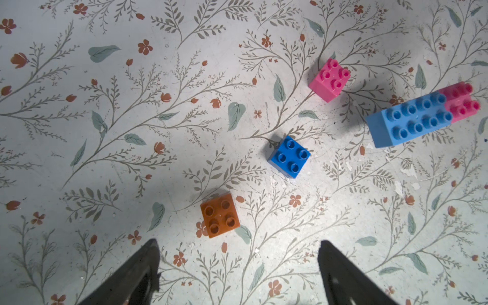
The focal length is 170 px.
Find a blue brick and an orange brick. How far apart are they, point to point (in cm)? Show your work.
Blue brick: pixel (412, 119), depth ~ 15.3 cm
Orange brick: pixel (219, 212), depth ~ 16.5 cm
Gap in the image plane ~ 19.3 cm
Depth gap = 16.5 - 15.3 = 1.2 cm
Total distance = sqrt(gap in the image plane**2 + depth gap**2) = sqrt(19.3**2 + 1.2**2) = 19.3 cm
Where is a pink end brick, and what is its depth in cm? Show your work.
Location: (328, 84)
Edges: (319, 71), (342, 89)
Size in pixels = sqrt((342 - 319)**2 + (89 - 71)**2) = 29 px
Real size ~ 3.1 cm
Distance from the camera = focal length * real size / size in pixels = 170 * 3.1 / 29 = 18.2 cm
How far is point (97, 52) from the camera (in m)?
0.189
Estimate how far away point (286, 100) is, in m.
0.205
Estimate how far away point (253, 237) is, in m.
0.184
